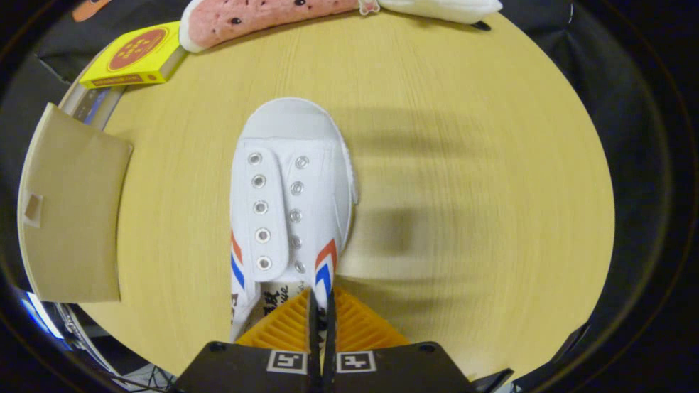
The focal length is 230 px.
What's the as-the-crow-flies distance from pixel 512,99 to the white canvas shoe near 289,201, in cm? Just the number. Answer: 26.5
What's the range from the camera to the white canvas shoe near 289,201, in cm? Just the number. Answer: 13.8
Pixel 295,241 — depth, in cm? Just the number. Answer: 13.6
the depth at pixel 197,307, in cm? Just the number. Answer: 15.0
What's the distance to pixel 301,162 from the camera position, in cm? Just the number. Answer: 14.2
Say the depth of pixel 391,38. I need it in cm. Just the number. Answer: 21.0
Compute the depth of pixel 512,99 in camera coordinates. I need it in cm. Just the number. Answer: 18.7
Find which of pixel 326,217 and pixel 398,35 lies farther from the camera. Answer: pixel 398,35
